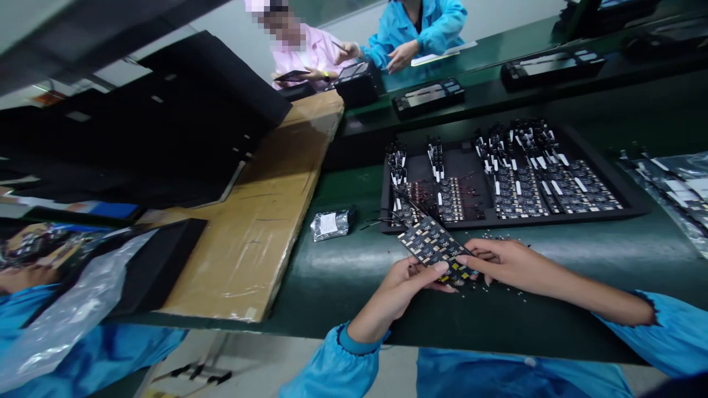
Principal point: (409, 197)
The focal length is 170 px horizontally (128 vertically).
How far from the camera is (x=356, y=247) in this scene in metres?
0.39

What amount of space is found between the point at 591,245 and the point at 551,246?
57 millimetres

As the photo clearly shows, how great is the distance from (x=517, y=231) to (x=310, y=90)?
129.7 cm

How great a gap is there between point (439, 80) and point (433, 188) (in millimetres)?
634

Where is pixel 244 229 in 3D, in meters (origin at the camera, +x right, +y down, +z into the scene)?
(-0.473, 0.121, 0.495)

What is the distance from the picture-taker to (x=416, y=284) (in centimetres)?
24.0

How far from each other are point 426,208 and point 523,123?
1.129ft

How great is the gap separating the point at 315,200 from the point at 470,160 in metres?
0.46

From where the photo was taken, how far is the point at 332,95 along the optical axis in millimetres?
966

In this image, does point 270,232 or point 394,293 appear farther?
point 270,232

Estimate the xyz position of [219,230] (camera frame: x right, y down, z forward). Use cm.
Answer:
(-57.4, 13.3, 52.3)

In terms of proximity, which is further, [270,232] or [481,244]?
[270,232]

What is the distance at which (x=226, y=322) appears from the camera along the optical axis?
0.36m

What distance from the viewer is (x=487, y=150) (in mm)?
394

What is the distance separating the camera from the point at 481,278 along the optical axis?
289mm

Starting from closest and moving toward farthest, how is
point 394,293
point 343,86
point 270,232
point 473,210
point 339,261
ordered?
1. point 394,293
2. point 473,210
3. point 339,261
4. point 270,232
5. point 343,86

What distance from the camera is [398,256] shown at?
35.3 cm

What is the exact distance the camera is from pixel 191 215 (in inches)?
22.69

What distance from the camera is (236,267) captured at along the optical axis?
43.4 cm

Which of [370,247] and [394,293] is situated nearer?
[394,293]

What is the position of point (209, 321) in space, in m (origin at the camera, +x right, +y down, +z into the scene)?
(-0.434, 0.358, 0.373)

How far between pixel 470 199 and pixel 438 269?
0.19 metres

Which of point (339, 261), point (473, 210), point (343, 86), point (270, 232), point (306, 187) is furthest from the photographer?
point (343, 86)
